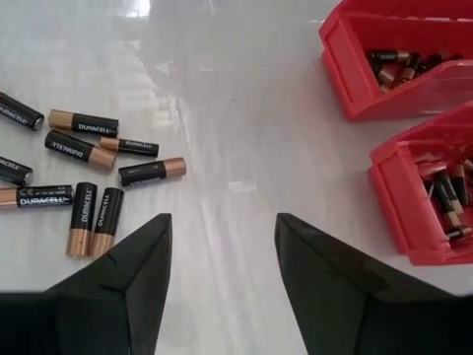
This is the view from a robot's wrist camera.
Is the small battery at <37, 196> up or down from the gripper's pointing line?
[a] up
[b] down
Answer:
[b]
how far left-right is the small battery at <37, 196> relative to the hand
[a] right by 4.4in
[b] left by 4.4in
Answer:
[b]
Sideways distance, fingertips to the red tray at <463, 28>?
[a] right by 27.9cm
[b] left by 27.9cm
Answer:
[a]
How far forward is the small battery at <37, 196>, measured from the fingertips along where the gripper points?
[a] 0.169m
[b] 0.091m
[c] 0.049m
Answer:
[b]
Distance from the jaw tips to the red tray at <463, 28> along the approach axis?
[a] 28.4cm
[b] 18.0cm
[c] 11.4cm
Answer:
[a]
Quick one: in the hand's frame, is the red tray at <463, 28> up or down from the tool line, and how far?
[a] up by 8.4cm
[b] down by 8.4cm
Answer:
[a]
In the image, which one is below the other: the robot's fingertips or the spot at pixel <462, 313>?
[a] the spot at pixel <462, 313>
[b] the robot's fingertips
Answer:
[a]
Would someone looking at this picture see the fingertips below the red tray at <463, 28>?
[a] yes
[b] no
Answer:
[a]
